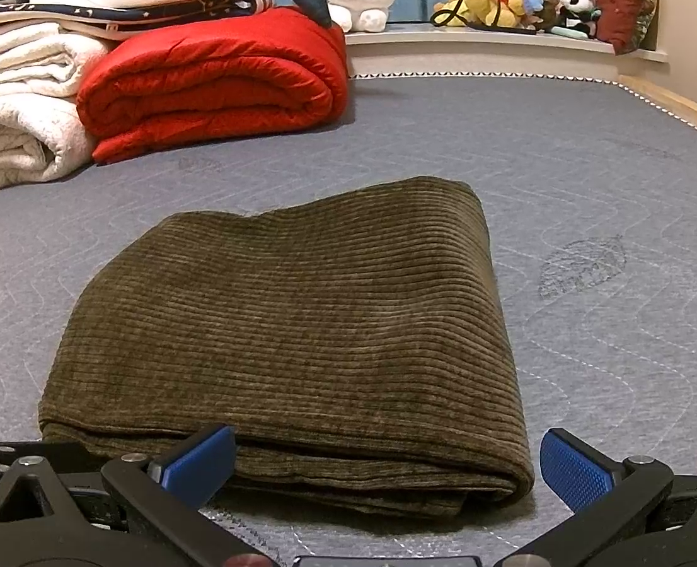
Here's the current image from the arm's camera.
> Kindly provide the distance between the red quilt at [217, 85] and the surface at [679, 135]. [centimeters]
Just about 99.1 centimeters.
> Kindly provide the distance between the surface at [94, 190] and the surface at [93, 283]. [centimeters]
Just about 59.5 centimeters.
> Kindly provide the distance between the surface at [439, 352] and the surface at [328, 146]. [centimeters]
Just about 64.2 centimeters.
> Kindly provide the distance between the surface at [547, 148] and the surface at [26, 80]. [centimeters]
Just about 119.3 centimeters.
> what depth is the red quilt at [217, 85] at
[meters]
Close to 0.882 meters.
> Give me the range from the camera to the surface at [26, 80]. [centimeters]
Approximately 90.3 centimeters.
